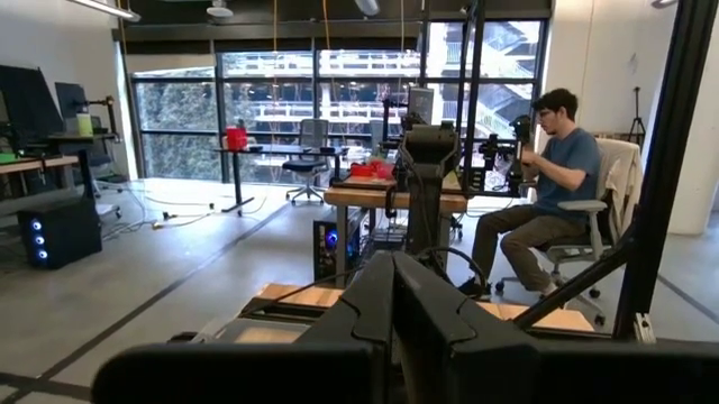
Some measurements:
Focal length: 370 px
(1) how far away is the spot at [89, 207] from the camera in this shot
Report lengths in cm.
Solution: 323 centimetres
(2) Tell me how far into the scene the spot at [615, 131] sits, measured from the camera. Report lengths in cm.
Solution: 387 centimetres
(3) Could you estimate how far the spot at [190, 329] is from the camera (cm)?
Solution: 219 centimetres
